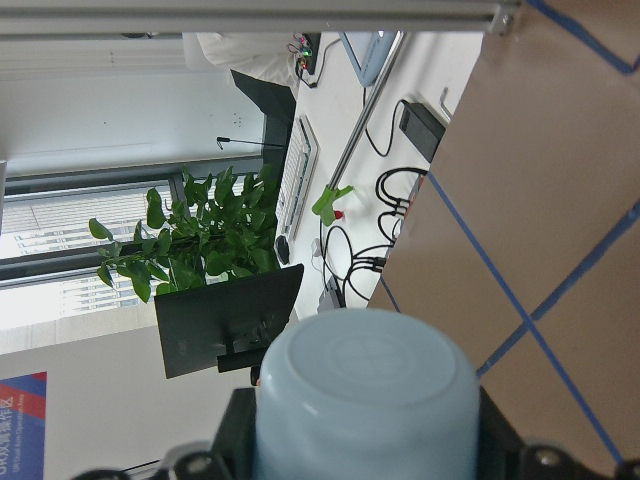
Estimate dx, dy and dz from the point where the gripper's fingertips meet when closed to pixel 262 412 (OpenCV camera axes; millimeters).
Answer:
(-28, -12, -36)

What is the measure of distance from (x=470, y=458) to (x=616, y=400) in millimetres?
381

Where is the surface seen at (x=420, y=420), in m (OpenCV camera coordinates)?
(0.023, 0.042, 0.109)

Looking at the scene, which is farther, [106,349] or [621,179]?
[106,349]

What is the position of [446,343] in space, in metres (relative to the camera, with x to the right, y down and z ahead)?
(0.036, 0.030, 0.134)

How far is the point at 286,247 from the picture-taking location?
62.83 inches

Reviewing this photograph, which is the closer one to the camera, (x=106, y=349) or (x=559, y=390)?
(x=559, y=390)

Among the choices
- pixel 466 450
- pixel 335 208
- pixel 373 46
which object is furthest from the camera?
pixel 335 208

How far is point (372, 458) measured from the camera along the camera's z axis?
107 millimetres

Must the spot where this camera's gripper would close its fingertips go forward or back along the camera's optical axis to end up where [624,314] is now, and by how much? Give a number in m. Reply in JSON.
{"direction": "forward", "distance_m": 0.235}

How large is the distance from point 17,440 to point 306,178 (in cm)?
192.7

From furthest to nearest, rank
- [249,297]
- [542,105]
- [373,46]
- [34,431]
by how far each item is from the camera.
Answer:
[34,431] → [249,297] → [373,46] → [542,105]

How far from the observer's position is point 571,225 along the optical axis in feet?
1.418

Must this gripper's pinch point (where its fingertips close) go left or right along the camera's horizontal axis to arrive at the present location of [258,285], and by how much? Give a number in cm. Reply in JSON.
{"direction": "left", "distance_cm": 14.8}

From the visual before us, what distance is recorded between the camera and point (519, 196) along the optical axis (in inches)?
19.19

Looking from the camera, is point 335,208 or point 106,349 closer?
point 335,208

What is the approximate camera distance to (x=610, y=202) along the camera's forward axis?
15.46 inches

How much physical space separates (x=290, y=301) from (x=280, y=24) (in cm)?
79.9

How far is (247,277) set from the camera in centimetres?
96.6

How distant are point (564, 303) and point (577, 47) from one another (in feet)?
0.770

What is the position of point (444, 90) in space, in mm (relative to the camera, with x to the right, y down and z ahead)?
(183, -223, 694)

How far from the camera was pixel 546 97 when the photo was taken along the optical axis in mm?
436

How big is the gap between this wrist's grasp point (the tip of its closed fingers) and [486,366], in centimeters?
47.1

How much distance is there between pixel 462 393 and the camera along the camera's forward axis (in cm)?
11.8

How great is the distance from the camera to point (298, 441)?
4.47 inches

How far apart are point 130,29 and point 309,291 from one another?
114.0cm

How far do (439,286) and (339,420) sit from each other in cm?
56.3
